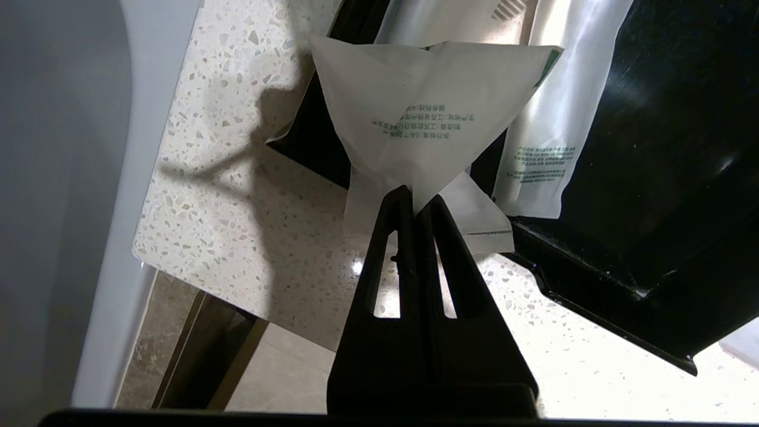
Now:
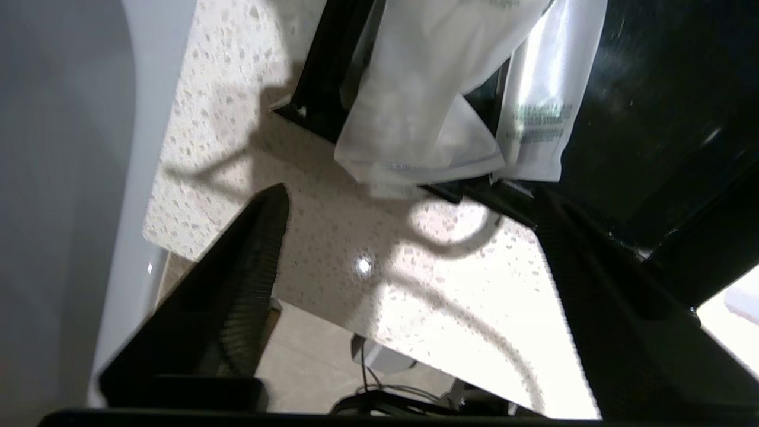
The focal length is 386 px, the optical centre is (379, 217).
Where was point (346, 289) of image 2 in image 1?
[339, 315]
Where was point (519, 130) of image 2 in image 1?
[521, 171]
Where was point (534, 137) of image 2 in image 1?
[535, 177]
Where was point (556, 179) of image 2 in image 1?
[556, 217]
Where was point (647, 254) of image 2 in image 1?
[644, 293]
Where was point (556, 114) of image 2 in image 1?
[559, 155]
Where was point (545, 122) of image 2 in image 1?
[547, 163]
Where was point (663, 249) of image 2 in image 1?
[660, 289]
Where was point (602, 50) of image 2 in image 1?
[608, 91]
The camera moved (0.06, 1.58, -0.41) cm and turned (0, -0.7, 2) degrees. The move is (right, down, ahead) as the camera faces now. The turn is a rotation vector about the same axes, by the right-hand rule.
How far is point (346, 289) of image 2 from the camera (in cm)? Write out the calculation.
In image 1: (339, 315)
Lens distortion: small
Without the rotation = (339, 315) rotated by (0, 0.7, -2) degrees = (347, 316)
Shift in y = 316 − 289 = 27 px
Pixels from centre = 316 − 217 = 99 px
Depth = (focal length × move down − pixels from centre × move ahead) ÷ shift = (386 × 1.58 − 99 × (-0.41)) ÷ 27 = (609.88 − (-40.59)) ÷ 27 = 650.47 ÷ 27 = 24.1 cm
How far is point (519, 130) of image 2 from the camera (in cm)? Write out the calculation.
In image 1: (521, 171)
Lens distortion: small
Without the rotation = (521, 171) rotated by (0, 0.7, -2) degrees = (525, 166)
Shift in y = 166 − 130 = 36 px
Pixels from centre = 166 − 217 = -51 px
Depth = (focal length × move down − pixels from centre × move ahead) ÷ shift = (386 × 1.58 − (-51) × (-0.41)) ÷ 36 = (609.88 − 20.91) ÷ 36 = 588.97 ÷ 36 = 16.4 cm
